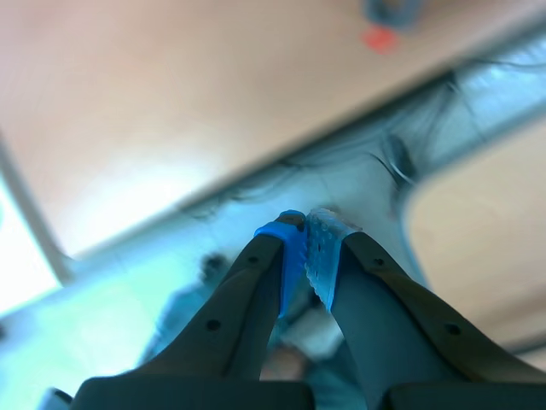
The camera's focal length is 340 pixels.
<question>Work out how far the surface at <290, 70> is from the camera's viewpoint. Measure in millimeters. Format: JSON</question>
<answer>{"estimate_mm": 336}</answer>
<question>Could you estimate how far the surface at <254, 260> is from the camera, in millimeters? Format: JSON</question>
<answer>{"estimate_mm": 94}</answer>
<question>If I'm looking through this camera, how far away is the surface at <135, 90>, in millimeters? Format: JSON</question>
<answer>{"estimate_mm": 385}</answer>
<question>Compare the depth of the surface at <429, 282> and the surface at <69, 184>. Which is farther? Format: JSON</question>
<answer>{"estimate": "surface at <69, 184>"}</answer>
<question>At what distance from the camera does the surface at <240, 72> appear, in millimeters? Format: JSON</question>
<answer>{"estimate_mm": 349}</answer>
